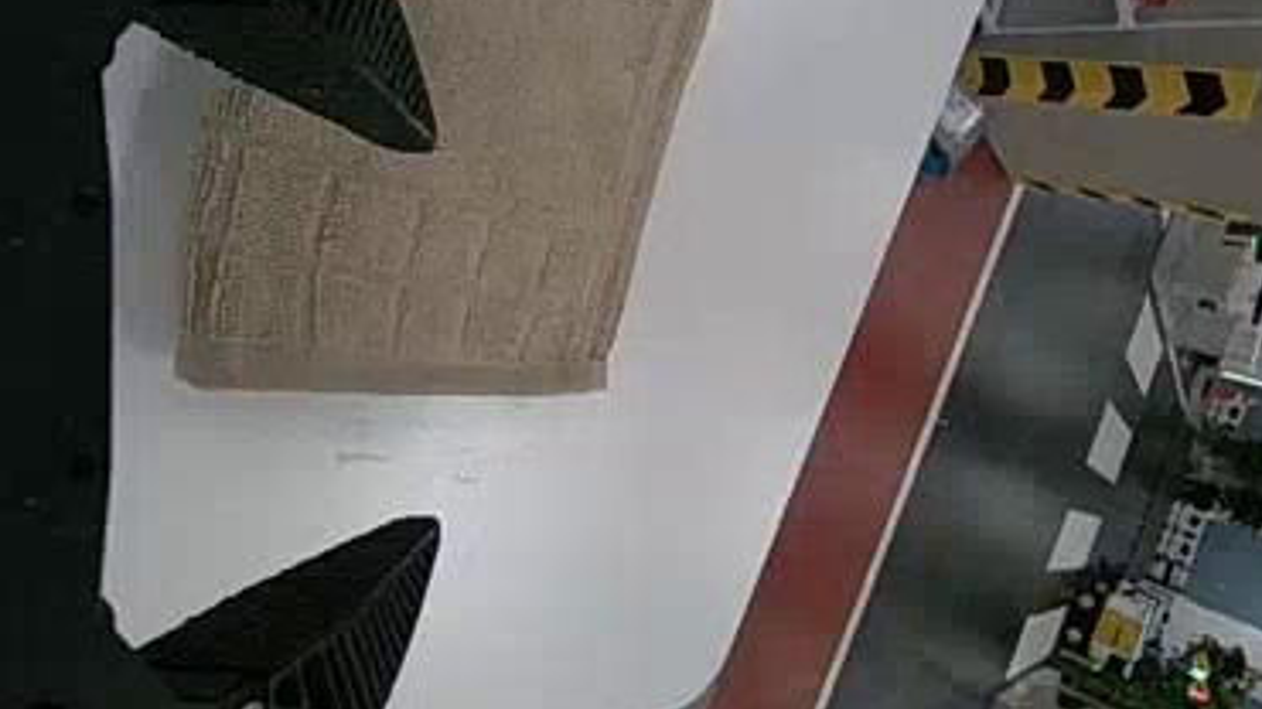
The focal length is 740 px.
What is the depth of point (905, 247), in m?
2.455
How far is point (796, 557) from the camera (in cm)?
246.5
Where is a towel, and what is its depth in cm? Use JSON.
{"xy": [489, 250], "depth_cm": 27.4}
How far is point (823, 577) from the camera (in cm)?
269.0
